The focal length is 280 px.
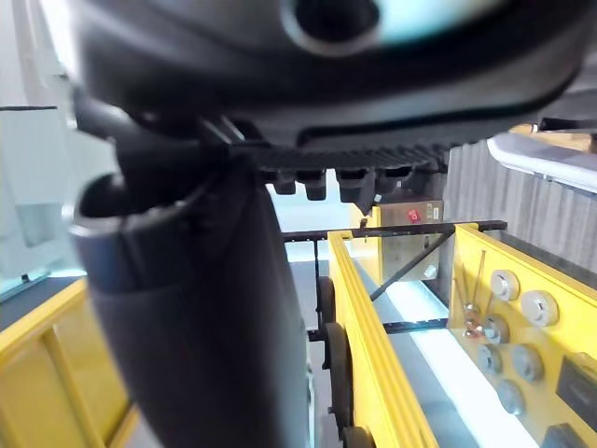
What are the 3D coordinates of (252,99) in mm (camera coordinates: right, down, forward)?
(-9, -23, 50)

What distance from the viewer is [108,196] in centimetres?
5.5

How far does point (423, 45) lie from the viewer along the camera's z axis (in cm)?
4.4

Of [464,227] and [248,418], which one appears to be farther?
[464,227]

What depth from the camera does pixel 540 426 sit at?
80.6cm

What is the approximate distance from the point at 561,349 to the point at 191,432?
1.003 metres

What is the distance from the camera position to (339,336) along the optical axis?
0.714m

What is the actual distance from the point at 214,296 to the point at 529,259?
1095 millimetres

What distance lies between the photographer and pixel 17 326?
0.491 metres

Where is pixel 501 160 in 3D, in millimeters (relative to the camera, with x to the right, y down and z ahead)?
(334, -118, 482)

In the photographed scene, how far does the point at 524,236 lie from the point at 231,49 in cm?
142.4

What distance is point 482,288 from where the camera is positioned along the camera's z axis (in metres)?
1.050

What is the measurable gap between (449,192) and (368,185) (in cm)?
177.9

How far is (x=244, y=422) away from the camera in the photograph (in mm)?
64

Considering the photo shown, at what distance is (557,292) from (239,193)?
0.976 meters

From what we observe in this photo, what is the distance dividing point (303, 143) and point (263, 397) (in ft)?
0.191

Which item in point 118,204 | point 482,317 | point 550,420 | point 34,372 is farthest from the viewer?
point 482,317

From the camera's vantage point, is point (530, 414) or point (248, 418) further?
point (530, 414)

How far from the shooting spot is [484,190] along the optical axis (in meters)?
1.381

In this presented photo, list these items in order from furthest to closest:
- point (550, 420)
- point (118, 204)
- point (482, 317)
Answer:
point (482, 317), point (550, 420), point (118, 204)

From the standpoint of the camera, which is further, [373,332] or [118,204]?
[373,332]

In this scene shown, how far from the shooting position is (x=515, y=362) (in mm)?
879

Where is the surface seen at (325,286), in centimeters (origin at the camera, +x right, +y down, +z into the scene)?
(7.4, 21.0, 103.9)
